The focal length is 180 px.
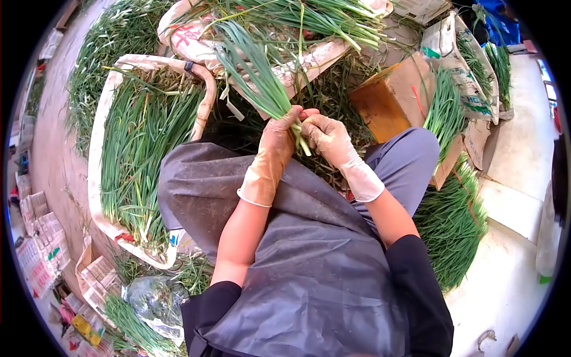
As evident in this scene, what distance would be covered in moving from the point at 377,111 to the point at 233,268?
0.736m

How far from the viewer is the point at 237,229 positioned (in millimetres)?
340

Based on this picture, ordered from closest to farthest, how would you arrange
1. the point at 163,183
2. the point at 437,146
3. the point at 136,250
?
1. the point at 163,183
2. the point at 437,146
3. the point at 136,250

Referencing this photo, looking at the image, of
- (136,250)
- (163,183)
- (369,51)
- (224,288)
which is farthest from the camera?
(369,51)

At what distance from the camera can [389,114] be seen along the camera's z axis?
59.4cm

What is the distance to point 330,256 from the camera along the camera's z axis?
0.244m

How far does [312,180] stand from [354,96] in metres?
0.488

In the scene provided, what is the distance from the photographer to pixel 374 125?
73.3 centimetres

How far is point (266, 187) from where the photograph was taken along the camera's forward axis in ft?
1.112

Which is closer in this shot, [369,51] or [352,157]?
[352,157]

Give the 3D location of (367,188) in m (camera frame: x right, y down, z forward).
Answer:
(0.147, 0.014, 0.314)

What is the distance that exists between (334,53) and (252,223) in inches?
17.84

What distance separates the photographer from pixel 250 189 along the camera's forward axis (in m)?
0.332

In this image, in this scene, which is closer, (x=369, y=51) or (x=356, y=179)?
(x=356, y=179)

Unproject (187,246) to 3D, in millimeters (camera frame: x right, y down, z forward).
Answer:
(-565, 370, 867)

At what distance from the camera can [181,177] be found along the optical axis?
29.6cm

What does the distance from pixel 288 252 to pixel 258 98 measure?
0.997 ft

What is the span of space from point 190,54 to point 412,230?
26.71 inches

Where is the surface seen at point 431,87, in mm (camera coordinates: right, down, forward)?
(541, -353, 457)

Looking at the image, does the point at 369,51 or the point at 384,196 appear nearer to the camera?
the point at 384,196

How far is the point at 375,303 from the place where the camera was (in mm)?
171

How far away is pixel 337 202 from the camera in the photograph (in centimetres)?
44.1

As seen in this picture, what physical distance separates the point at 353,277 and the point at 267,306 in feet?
0.388
